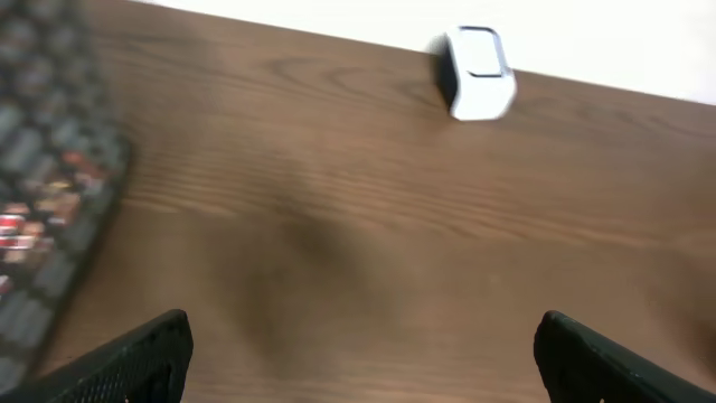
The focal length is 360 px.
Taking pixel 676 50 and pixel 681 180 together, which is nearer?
pixel 681 180

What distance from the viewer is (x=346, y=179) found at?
446 millimetres

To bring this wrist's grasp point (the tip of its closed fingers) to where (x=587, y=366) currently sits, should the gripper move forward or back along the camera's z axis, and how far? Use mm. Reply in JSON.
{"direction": "back", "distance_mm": 22}

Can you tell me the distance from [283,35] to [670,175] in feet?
2.203

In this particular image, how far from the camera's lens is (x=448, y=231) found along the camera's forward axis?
43.8 centimetres

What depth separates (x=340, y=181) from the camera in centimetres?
44.1

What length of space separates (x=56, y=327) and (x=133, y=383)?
315mm

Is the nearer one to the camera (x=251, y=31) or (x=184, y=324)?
(x=184, y=324)

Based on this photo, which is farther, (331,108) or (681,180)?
(681,180)

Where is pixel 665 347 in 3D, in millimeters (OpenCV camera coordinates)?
(354, 169, 418)

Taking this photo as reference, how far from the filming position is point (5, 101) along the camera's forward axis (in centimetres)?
18.4

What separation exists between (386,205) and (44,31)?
0.331m

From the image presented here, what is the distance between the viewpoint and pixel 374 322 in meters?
0.360

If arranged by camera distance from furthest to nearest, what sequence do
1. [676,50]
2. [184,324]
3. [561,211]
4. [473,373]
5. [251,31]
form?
[676,50] > [251,31] > [561,211] > [473,373] > [184,324]

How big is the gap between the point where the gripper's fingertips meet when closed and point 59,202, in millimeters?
261

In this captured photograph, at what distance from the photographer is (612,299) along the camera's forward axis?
438 millimetres

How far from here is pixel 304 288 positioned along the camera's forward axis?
1.195ft

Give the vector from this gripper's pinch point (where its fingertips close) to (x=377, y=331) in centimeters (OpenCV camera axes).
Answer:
(1.8, 9.4, 26.1)

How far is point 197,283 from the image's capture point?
34.3 cm

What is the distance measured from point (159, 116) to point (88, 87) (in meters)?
0.180

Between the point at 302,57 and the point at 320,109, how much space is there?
107 mm

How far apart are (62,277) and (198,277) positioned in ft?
0.341

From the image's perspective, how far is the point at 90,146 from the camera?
277 millimetres

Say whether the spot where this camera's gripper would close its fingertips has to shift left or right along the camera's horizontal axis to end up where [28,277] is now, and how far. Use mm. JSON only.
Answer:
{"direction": "left", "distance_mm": 213}

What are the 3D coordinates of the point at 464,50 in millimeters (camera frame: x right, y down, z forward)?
(147, -213, 510)

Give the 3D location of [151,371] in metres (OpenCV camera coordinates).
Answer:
(-0.046, 0.037, 0.079)

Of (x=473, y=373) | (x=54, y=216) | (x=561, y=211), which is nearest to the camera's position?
(x=54, y=216)
